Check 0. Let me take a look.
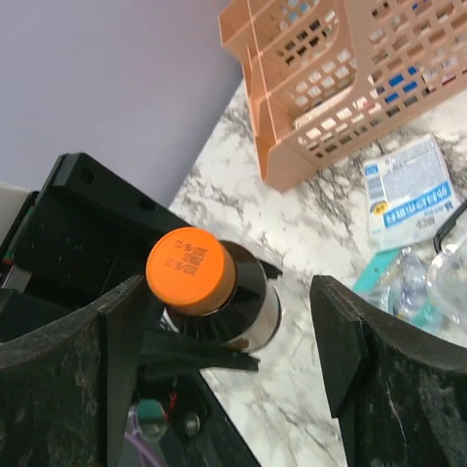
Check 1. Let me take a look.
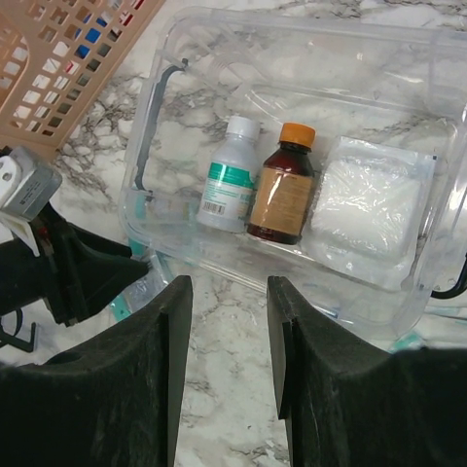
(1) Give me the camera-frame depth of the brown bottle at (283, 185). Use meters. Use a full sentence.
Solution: The brown bottle at (283, 185) has a depth from the camera of 0.310m.
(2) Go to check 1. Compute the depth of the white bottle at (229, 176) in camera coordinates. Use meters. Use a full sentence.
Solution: The scene depth at the white bottle at (229, 176) is 0.329m.
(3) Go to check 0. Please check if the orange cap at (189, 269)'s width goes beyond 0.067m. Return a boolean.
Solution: false
